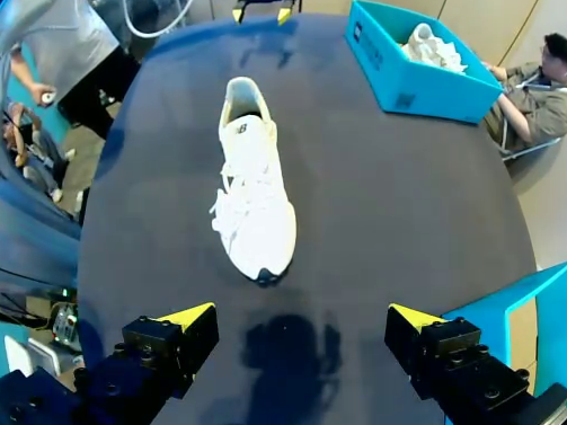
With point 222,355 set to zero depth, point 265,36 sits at 11.5 inches.
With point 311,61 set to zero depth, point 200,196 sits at -5.4 inches.
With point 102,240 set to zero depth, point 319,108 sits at 3.7 inches.
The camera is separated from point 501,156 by 16.1 inches.
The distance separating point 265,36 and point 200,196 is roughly 21.5 inches.
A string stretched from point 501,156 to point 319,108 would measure 19.3 inches.
